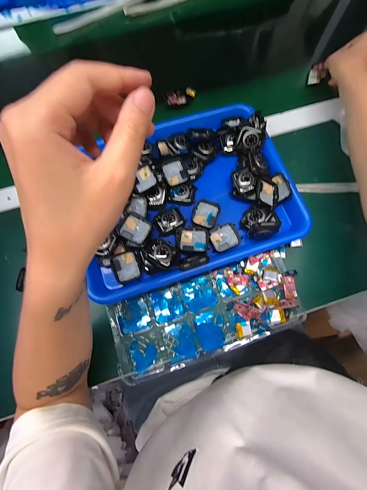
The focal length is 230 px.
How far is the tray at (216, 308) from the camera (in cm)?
31.8
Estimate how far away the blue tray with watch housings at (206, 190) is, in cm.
34.8
